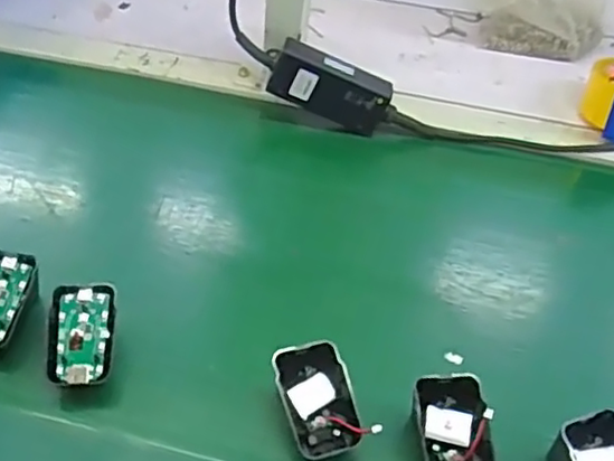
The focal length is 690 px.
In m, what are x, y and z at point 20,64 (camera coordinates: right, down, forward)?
(-0.326, -0.189, 0.774)

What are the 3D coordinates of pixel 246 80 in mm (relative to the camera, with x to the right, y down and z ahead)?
(-65, -162, 742)

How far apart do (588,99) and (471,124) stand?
0.403ft

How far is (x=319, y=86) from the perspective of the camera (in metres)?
0.66

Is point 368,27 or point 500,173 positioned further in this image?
point 368,27

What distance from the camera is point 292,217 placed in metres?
0.73

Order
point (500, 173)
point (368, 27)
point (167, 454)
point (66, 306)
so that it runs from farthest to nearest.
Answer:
1. point (368, 27)
2. point (500, 173)
3. point (66, 306)
4. point (167, 454)

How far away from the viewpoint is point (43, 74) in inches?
29.67

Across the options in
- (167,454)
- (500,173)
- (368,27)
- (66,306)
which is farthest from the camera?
(368,27)

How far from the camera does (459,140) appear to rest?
698 mm

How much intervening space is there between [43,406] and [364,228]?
0.39m

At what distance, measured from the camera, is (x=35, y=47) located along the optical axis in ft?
2.51

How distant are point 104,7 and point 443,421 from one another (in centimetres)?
67.9

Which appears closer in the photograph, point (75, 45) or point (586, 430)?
point (586, 430)

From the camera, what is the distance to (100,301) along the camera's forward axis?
0.47 m

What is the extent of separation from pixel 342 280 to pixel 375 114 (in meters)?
0.18

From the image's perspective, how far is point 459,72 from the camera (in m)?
0.80

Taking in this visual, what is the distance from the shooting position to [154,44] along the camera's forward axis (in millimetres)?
812

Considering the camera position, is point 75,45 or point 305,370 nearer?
point 305,370

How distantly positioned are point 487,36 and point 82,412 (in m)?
0.67

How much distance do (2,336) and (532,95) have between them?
23.71 inches

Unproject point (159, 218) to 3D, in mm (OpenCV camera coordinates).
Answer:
(-149, -12, 690)

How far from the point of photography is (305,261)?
0.73 metres
